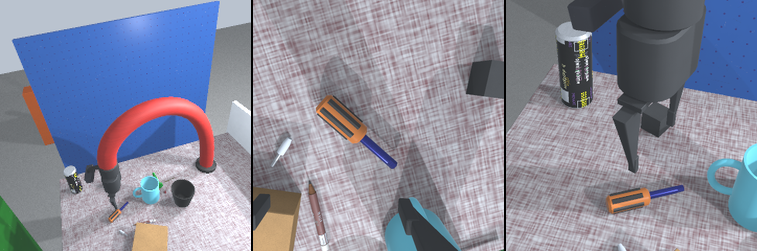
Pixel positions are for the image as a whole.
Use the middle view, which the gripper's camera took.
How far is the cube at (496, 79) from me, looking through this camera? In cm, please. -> 23.5 cm.
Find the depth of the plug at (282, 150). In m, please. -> 0.244 m.
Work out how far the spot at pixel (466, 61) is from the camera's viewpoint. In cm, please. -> 26.3 cm.
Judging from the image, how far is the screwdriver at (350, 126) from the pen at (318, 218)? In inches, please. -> 4.6 in.
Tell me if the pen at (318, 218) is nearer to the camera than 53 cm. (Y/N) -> Y.
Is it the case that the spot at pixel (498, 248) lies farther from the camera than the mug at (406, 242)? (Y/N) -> Y.
